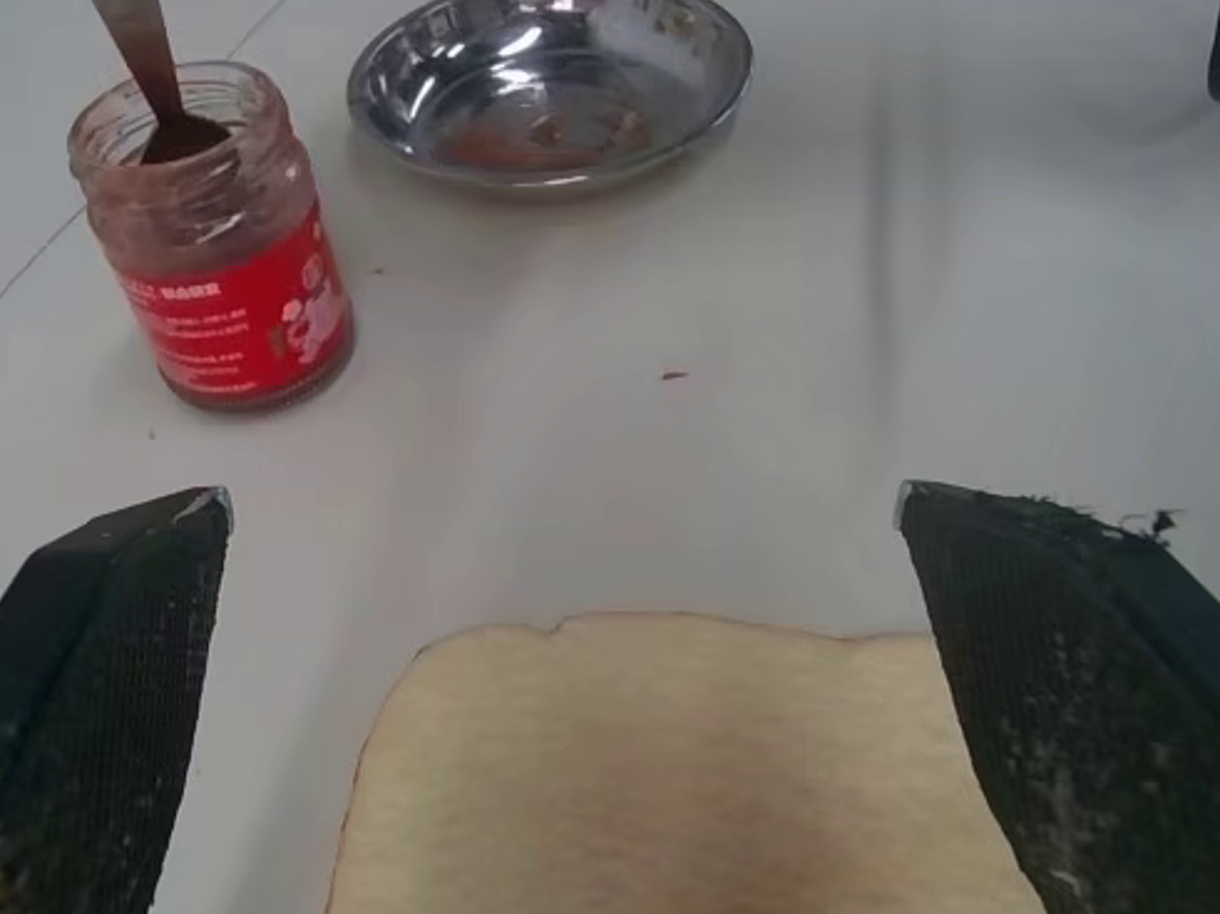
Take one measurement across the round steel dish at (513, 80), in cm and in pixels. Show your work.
Actual size ~ 13.8 cm
Edges: (349, 80), (746, 80)
Size in pixels = 746 - 349 = 397 px
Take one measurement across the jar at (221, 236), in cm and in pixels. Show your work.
Actual size ~ 5.2 cm
Edges: (114, 273), (319, 204)
Size in pixels = sqrt((319 - 114)**2 + (273 - 204)**2) = 216 px
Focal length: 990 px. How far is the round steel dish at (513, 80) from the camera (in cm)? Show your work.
Distance = focal length * actual size / size in pixels = 990 * 13.8 / 397 = 34.4 cm
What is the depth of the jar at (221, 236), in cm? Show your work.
Distance = focal length * actual size / size in pixels = 990 * 5.2 / 216 = 23.8 cm
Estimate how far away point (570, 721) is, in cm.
19.6
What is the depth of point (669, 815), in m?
0.182
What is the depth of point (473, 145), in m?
0.348
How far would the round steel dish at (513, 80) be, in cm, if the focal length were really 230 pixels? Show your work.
Distance = focal length * actual size / size in pixels = 230 * 13.8 / 397 = 8.0 cm
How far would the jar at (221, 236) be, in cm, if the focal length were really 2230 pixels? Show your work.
Distance = focal length * actual size / size in pixels = 2230 * 5.2 / 216 = 53.7 cm
